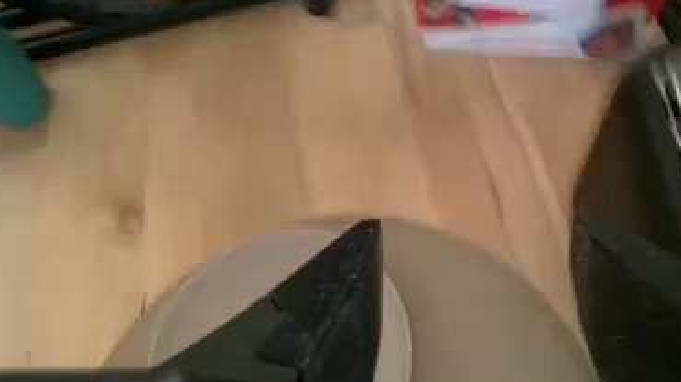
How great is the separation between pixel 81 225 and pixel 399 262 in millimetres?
273

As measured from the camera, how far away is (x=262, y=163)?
0.516m

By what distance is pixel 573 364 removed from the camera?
390mm

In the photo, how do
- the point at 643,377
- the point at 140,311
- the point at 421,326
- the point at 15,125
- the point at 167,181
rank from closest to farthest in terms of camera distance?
1. the point at 643,377
2. the point at 421,326
3. the point at 140,311
4. the point at 167,181
5. the point at 15,125

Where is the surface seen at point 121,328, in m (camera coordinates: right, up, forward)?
(-0.163, -0.102, 0.477)

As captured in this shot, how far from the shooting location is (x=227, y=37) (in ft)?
1.939

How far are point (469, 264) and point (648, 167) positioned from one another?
0.183 metres

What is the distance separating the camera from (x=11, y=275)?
1.706ft

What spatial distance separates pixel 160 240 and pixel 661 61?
39.4cm

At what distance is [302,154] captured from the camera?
1.678 ft

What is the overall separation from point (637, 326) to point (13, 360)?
0.509 meters

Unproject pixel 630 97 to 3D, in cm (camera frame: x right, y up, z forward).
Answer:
(15.0, 4.8, 28.9)

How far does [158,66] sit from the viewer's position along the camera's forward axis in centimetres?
59.2

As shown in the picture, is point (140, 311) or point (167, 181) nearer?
point (140, 311)

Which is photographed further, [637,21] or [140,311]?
[140,311]

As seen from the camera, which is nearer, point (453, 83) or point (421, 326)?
point (421, 326)

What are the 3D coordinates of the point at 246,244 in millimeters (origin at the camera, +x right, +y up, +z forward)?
(-69, -39, 464)

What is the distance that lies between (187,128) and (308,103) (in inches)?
4.38

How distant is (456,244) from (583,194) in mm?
104

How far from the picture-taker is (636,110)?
0.932ft

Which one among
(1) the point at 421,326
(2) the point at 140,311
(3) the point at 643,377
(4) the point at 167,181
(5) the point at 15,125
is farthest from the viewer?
(5) the point at 15,125

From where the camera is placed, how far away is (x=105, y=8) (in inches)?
23.13

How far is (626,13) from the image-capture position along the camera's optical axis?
429mm
